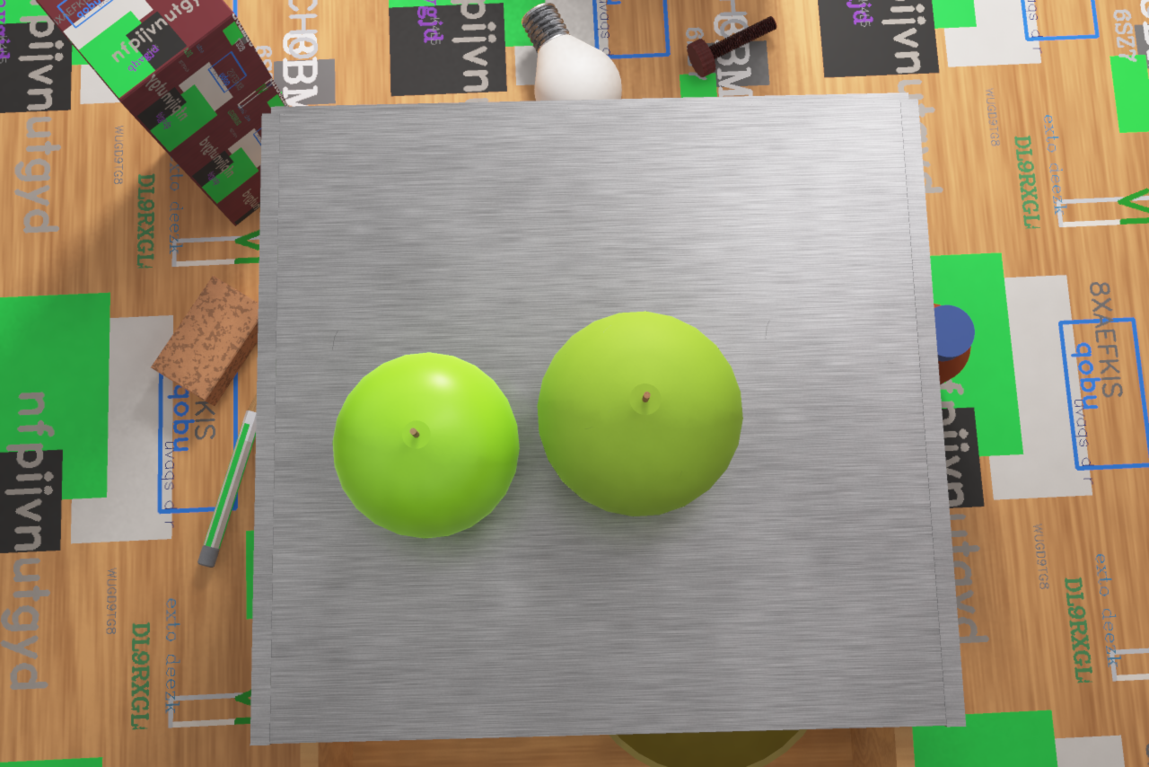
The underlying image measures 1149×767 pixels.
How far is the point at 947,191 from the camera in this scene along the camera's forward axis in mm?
809

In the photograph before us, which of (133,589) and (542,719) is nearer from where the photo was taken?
(542,719)

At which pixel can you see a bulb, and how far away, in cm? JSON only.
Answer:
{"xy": [567, 61], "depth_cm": 76.4}

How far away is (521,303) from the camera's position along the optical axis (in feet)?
1.763

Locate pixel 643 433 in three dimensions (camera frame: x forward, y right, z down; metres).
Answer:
(0.452, 0.026, 0.019)

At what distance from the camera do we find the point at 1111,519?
773mm

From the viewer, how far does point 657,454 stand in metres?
0.453

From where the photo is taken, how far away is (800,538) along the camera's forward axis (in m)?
0.521

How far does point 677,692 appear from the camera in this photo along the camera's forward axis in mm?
510

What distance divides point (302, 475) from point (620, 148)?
20.4cm

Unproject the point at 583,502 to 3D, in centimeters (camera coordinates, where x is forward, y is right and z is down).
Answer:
(52.3, 0.4, 5.2)

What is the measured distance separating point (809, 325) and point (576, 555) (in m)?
0.145

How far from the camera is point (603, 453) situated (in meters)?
0.456

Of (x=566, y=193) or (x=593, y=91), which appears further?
(x=593, y=91)

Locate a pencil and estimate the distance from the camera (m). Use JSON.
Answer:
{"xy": [230, 488], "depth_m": 0.763}

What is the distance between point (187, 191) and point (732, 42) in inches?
14.93

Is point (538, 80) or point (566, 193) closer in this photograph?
point (566, 193)

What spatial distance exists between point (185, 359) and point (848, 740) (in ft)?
1.505

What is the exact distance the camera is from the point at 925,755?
2.454 ft
